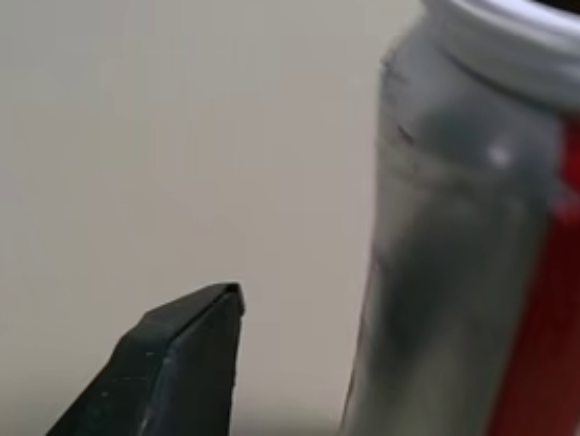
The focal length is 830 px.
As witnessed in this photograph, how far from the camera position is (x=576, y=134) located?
0.087 metres

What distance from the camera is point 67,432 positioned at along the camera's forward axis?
0.088 metres

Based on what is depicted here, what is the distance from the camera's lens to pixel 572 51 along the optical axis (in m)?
0.085

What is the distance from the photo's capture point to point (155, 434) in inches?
3.53
